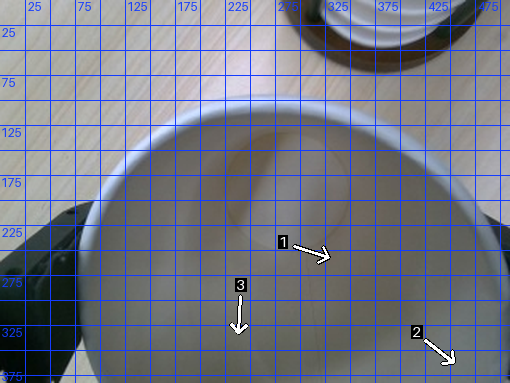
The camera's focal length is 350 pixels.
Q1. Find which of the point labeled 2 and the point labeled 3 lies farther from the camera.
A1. point labeled 3

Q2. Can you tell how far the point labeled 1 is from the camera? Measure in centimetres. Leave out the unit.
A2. 15.3

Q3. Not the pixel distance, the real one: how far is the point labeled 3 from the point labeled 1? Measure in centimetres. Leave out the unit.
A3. 6.3

